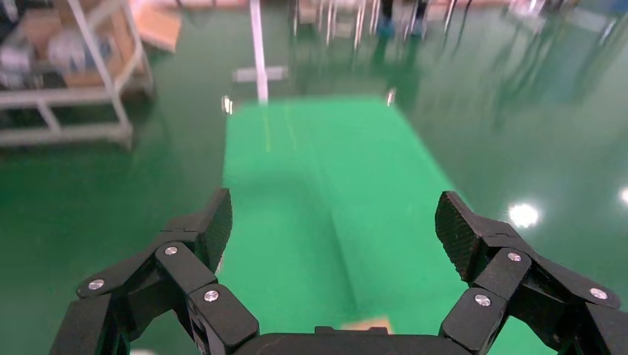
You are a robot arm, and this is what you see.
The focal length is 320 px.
Input: Estimate depth: the surface at x=384, y=237.
Output: The depth is 65.4 cm.
Input: Estimate depth: the surface at x=469, y=316.
Output: Somewhere near 7.6 cm.
Input: Of the surface at x=233, y=282 and the surface at x=301, y=194, which is a longer way from the camera?
Output: The surface at x=301, y=194 sits farther back.
Input: Depth estimate for the surface at x=301, y=151, please.
Output: Its depth is about 85.5 cm.
